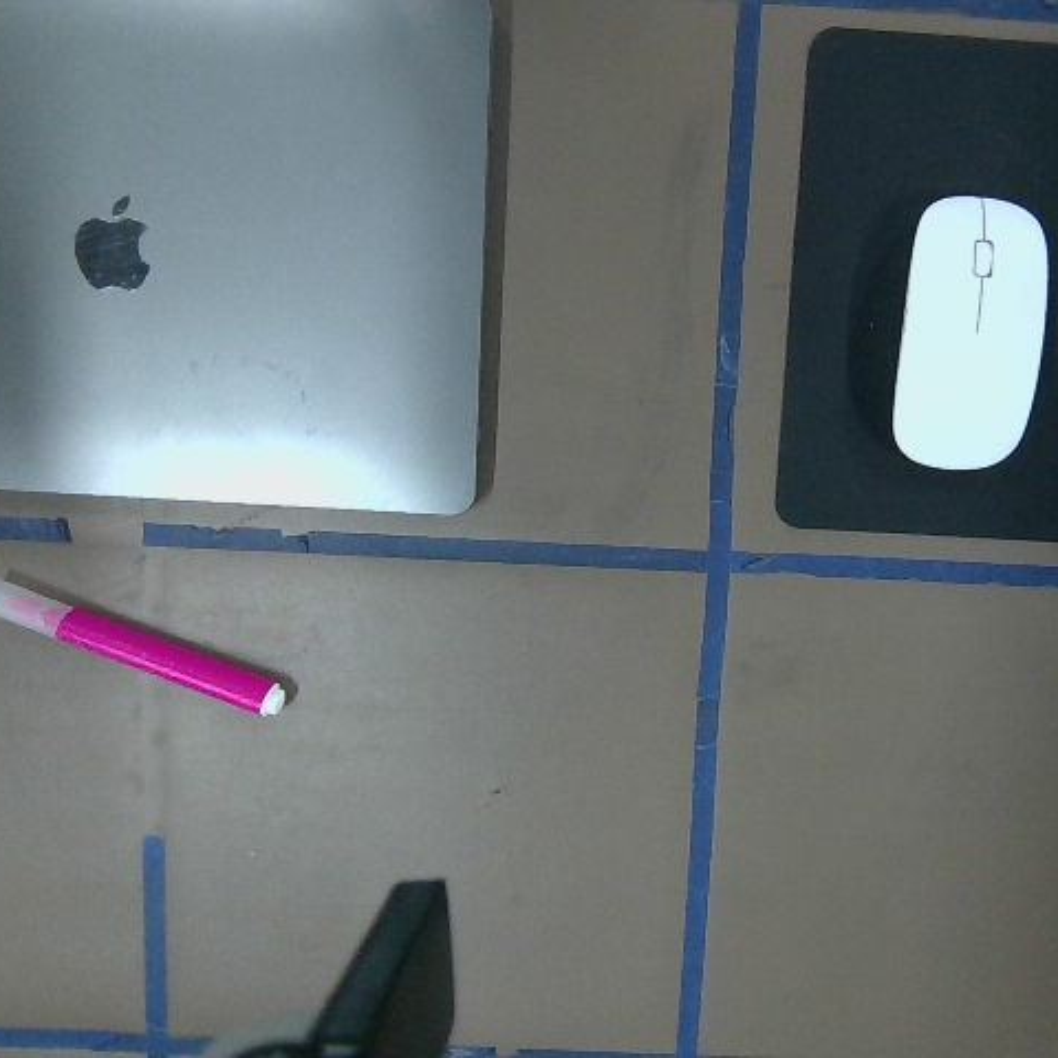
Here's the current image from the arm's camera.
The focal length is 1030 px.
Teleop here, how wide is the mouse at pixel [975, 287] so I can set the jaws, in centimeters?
approx. 5.7 centimeters

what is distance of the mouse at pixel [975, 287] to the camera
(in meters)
approx. 0.417 meters

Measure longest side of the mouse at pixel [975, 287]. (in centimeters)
approx. 11.1 centimeters

